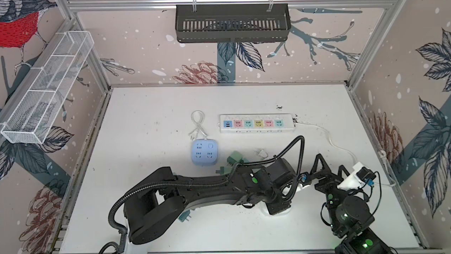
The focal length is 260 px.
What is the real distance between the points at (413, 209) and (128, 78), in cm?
126.3
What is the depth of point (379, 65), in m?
1.05
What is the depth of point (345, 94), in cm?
120.8
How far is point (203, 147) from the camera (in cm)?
98.4
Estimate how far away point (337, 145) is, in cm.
101.4
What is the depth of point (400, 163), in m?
0.95
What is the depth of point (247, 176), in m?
0.62
